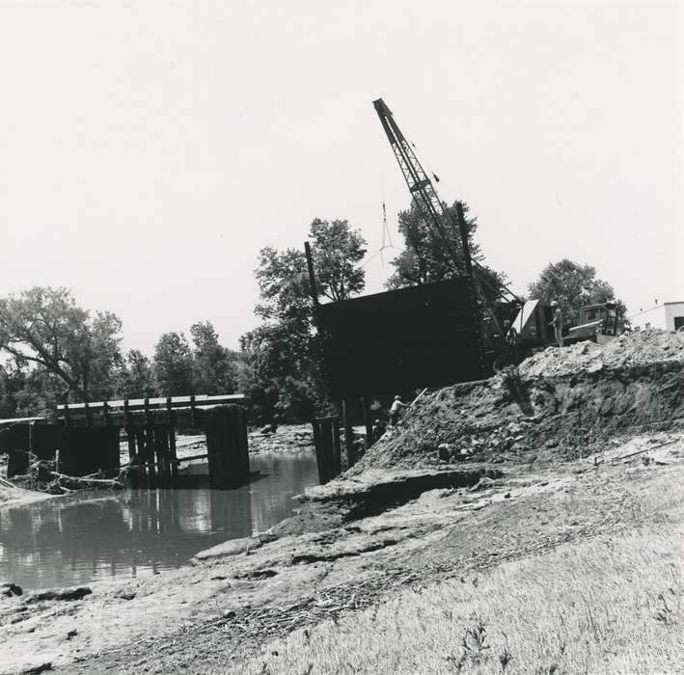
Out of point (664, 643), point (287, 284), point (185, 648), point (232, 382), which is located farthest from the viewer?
point (232, 382)

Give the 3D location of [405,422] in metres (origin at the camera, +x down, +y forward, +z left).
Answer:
(2.24, 18.70, -1.67)

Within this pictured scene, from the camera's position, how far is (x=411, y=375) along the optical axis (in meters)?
23.2

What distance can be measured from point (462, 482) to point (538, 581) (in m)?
8.22

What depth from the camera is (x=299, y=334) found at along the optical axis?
5053 cm

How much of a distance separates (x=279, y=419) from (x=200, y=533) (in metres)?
39.8

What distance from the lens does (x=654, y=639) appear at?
472 centimetres

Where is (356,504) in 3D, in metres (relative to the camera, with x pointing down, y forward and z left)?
(3.18, 13.54, -0.28)

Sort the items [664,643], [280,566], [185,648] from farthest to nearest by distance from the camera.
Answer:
[280,566] → [185,648] → [664,643]

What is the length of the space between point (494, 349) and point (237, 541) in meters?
16.0

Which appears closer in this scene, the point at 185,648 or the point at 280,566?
the point at 185,648

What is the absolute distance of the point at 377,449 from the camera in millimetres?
18141

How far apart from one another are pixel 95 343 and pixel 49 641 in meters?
50.4

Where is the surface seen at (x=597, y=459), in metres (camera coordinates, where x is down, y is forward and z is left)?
(2.39, 13.95, -5.01)

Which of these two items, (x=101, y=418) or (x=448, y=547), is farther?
(x=101, y=418)

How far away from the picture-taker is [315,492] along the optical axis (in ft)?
46.6

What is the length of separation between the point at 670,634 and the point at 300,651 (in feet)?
9.37

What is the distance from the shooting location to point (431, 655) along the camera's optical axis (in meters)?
5.35

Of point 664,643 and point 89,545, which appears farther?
point 89,545

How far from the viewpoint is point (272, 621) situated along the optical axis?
7.42m

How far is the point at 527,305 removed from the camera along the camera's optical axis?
3034 centimetres

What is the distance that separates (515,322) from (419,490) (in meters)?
16.6

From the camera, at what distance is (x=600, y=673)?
14.7 ft
